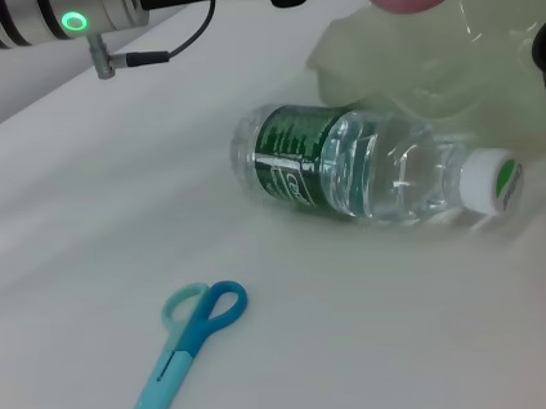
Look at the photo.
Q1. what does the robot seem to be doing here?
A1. Looks like tabletop pick-and-place

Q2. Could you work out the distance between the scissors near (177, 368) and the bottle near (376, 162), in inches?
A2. 5.9 in

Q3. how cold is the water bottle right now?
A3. Can't tell its temperature from a photo.

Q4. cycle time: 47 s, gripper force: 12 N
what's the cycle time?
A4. The cycle time is 47 s.

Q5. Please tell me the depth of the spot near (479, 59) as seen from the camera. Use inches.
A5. 21.4 in

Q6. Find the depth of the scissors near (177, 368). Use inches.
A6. 15.7 in

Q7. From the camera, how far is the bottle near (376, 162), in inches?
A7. 16.1 in

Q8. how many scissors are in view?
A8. Just one pair

